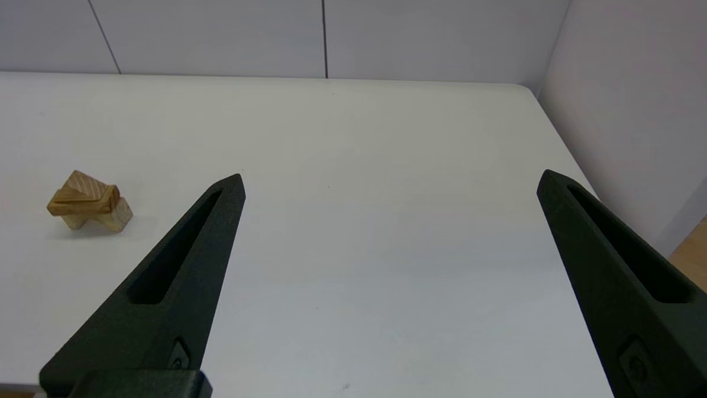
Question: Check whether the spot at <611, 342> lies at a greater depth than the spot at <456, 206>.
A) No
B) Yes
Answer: A

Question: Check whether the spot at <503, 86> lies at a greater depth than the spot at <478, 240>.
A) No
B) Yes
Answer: B

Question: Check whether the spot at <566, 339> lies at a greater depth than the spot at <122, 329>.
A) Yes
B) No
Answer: A

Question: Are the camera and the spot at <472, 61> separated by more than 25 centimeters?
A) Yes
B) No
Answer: A

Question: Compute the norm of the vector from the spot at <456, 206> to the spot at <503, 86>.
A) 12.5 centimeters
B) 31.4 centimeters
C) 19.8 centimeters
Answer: B

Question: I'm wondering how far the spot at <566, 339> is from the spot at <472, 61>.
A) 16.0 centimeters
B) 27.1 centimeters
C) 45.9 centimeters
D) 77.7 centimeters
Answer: C

